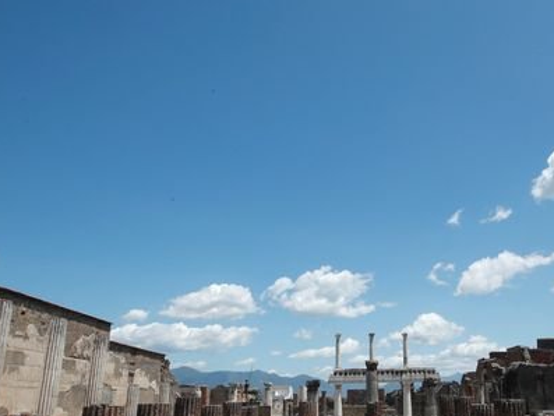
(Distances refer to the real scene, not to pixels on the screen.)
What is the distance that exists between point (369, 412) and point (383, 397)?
30501mm

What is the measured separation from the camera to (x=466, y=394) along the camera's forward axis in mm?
34739

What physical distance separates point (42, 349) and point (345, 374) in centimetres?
3582

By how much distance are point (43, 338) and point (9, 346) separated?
66.5 inches

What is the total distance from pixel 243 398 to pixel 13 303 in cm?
3202

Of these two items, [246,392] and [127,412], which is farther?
[246,392]

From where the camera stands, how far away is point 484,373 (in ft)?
96.3

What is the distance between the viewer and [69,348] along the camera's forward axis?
18.8 m

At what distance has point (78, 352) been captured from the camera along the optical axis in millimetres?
19355

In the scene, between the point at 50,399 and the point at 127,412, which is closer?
the point at 50,399

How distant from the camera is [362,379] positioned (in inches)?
1925

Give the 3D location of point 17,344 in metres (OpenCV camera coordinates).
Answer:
(-7.03, 3.90, 16.30)

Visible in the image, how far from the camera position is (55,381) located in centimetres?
1787

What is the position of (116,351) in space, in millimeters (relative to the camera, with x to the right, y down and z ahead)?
(-6130, 5801, 22315)

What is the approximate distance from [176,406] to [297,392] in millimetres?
35488

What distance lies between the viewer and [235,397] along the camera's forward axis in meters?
41.6

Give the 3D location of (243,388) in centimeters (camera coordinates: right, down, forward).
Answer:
(-264, 1632, 4743)

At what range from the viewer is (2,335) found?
1562 centimetres

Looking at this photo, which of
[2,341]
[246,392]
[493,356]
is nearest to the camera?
[2,341]

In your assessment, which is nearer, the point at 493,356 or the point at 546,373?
the point at 546,373

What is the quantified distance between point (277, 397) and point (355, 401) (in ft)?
26.0

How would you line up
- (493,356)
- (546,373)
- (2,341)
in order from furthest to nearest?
1. (493,356)
2. (546,373)
3. (2,341)

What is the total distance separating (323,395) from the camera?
145 feet
